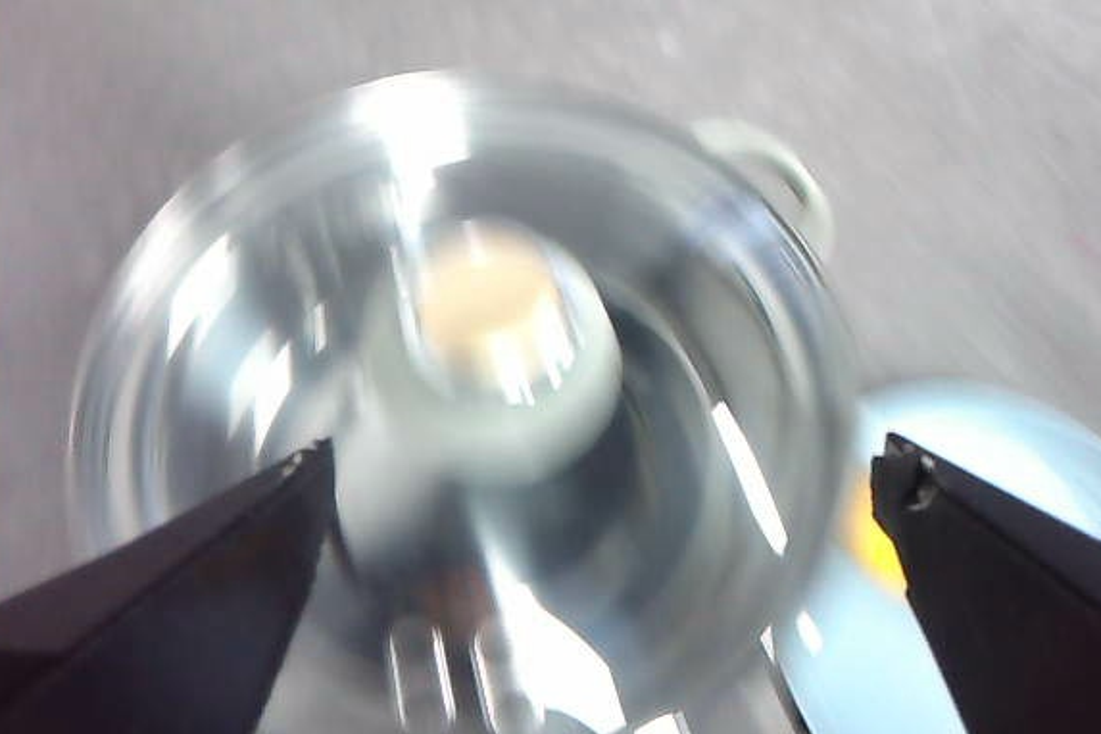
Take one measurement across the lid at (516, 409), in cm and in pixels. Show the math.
Real span ≈ 24.4 cm
Edge pixels: (75, 409), (850, 409)
Apparent span = 850 - 75 = 775 px
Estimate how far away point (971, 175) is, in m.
0.50
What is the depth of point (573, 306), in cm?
24.4
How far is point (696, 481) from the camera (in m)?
0.32
